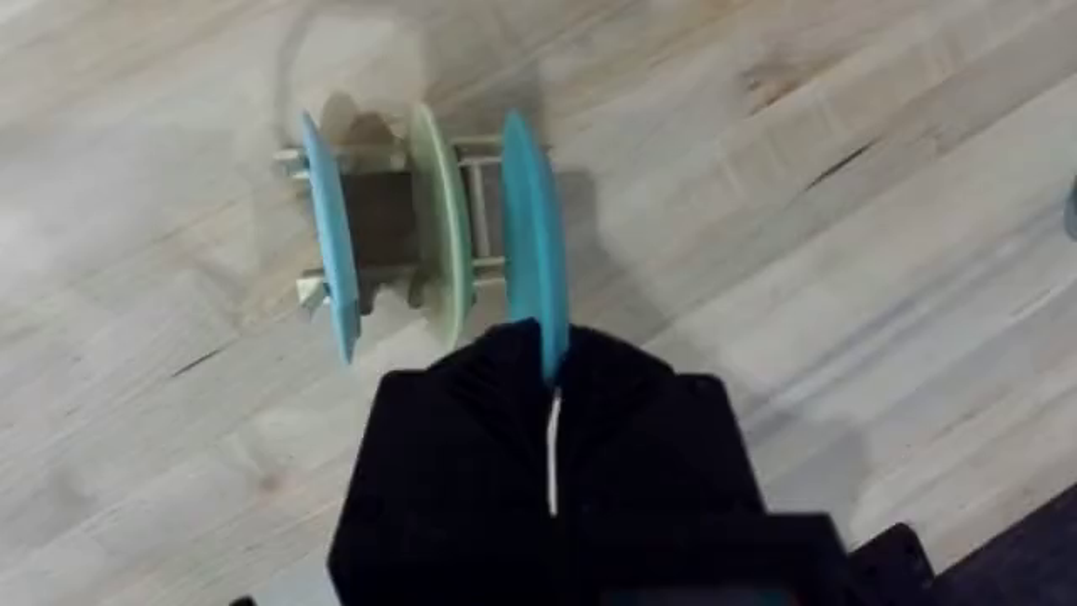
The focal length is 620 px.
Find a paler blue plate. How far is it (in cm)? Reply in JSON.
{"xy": [325, 236], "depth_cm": 23.4}
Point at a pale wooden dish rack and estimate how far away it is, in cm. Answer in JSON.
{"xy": [391, 228], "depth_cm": 34.8}
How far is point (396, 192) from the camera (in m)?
0.345
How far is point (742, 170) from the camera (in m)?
0.384
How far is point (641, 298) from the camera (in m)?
0.391
